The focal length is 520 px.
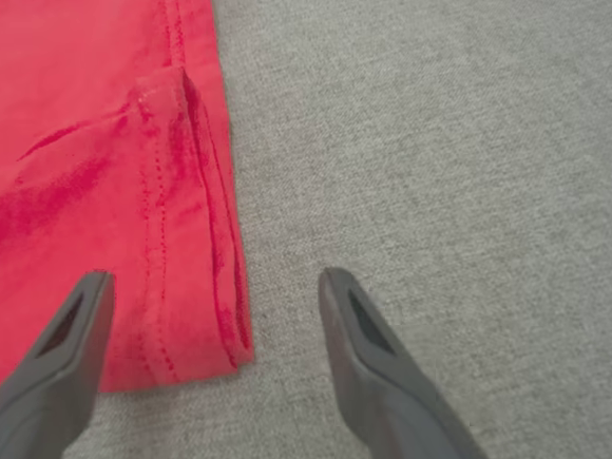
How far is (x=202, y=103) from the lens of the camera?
164 millimetres

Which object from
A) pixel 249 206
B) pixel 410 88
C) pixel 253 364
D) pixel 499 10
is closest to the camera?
pixel 253 364

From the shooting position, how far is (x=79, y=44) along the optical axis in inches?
8.49

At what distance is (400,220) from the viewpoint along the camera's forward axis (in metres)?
0.138

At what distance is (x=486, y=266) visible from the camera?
0.128m

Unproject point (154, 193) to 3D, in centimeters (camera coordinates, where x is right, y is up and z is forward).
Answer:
(-4.3, 1.1, 14.5)

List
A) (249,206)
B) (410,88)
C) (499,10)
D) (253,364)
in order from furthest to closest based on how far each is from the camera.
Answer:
1. (499,10)
2. (410,88)
3. (249,206)
4. (253,364)

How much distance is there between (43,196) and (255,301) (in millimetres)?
72

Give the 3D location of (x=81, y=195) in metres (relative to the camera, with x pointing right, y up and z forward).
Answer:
(-0.066, 0.011, 0.148)

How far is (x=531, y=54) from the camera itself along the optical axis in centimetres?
17.1

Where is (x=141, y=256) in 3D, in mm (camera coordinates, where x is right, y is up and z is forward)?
(-43, -7, 132)

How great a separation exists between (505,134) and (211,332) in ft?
0.319

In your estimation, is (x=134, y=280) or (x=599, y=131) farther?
(x=599, y=131)

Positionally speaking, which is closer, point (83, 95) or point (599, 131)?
point (599, 131)

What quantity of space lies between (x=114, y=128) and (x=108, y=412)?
3.38 inches

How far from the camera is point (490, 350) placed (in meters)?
0.115

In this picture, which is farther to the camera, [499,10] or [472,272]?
[499,10]

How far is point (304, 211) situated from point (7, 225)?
87 millimetres

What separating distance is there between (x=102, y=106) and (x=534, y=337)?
15.4 cm

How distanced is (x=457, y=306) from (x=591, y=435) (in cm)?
3.6

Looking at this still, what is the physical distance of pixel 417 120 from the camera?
0.519ft

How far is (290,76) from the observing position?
0.177 m

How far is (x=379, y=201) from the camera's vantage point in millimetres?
142
